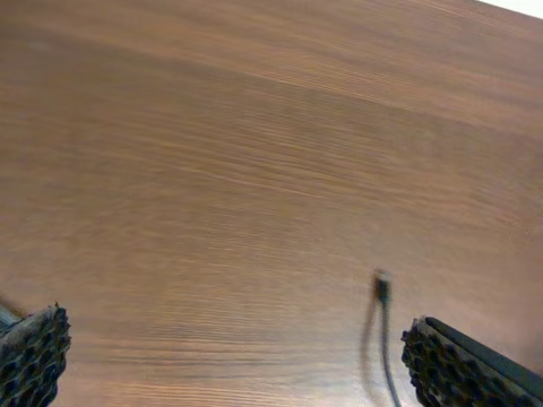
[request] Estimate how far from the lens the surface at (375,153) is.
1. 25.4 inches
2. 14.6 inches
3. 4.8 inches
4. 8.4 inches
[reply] 2
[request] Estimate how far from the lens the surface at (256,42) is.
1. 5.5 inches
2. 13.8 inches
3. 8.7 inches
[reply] 2
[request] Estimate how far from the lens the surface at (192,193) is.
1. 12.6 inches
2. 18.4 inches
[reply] 1
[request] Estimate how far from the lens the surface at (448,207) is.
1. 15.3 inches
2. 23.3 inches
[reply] 1
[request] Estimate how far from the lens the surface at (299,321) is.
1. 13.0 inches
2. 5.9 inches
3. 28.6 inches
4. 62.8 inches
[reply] 1
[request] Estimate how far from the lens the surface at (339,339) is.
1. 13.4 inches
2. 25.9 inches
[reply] 1
